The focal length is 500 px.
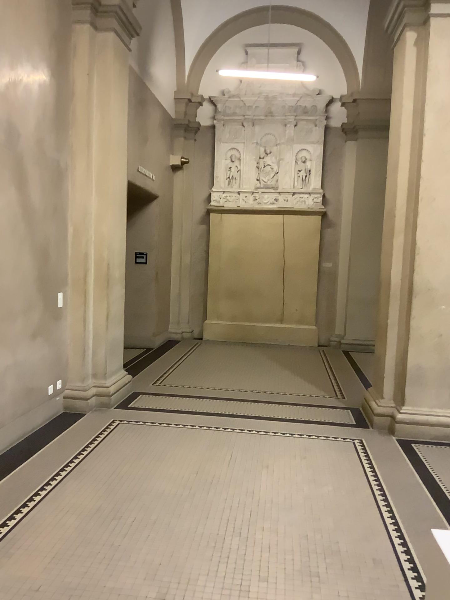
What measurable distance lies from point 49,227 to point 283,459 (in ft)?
10.1

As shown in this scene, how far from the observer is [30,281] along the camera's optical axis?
4406 mm

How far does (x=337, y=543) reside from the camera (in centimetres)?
288

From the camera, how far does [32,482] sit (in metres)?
3.45

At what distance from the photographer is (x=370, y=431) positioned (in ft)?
15.6

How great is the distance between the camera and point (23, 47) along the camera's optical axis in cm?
406

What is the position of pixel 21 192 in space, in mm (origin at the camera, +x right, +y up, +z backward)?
(-1685, 840, -4137)

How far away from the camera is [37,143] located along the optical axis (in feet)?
14.7

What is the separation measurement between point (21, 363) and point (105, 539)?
77.3 inches

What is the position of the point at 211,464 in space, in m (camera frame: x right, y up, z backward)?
(-0.10, -1.34, -3.91)

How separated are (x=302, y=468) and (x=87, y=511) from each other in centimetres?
166

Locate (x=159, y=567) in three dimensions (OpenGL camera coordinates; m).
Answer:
(-0.34, -1.43, -2.60)

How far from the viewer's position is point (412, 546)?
2.82 metres

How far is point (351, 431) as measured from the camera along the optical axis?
4.73 meters

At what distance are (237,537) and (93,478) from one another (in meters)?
1.22

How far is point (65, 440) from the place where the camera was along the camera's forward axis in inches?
167
